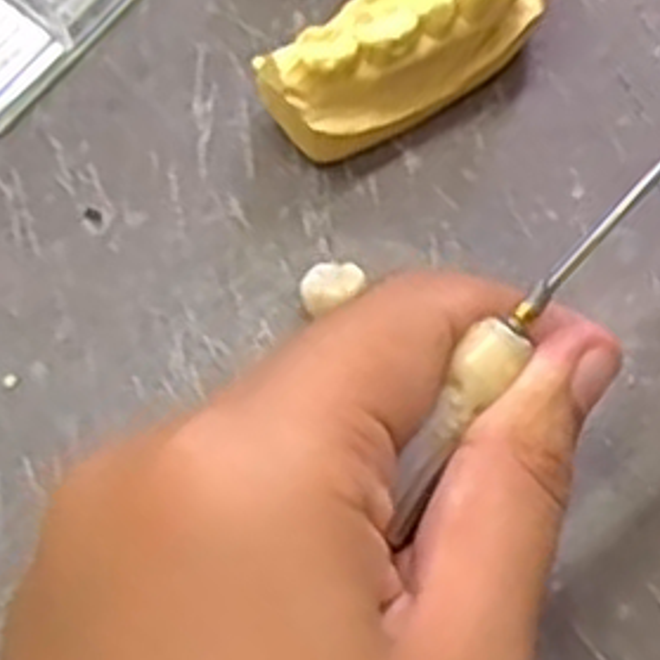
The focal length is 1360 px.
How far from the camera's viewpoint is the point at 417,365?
0.175m

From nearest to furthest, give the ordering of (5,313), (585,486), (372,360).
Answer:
(372,360)
(585,486)
(5,313)

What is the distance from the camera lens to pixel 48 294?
0.254 meters

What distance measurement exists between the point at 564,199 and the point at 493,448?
0.279 ft

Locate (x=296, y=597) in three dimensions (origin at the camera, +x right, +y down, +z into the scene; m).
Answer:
(-0.004, 0.029, 0.148)

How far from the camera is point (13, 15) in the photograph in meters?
0.270

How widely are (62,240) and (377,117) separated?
0.061 m

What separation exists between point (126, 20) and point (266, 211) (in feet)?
0.160

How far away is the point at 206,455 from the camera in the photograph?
0.153 metres

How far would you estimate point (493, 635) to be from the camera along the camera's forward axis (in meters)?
0.164

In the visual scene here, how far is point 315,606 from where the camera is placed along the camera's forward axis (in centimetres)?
14.9

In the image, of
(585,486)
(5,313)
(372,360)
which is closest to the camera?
(372,360)

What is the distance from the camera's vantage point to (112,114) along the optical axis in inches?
10.46

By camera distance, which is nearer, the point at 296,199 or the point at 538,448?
the point at 538,448

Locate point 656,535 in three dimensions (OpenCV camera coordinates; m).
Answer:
(0.056, 0.035, 0.227)

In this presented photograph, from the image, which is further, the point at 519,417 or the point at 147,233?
the point at 147,233

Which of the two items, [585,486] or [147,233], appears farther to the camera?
[147,233]

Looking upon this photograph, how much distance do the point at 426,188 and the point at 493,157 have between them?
0.014m

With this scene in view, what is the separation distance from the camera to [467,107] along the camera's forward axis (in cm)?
25.9

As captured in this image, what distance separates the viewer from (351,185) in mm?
256

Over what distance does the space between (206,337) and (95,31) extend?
0.217 feet

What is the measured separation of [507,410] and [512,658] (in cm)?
3.4

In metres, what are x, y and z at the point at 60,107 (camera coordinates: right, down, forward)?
(-0.050, -0.041, 0.267)
